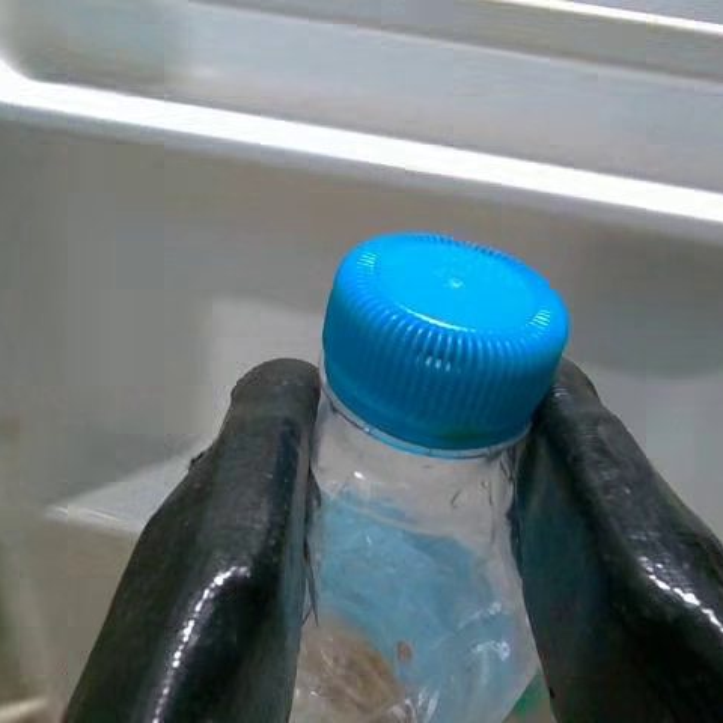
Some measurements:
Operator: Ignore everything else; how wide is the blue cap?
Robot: 3.0cm.
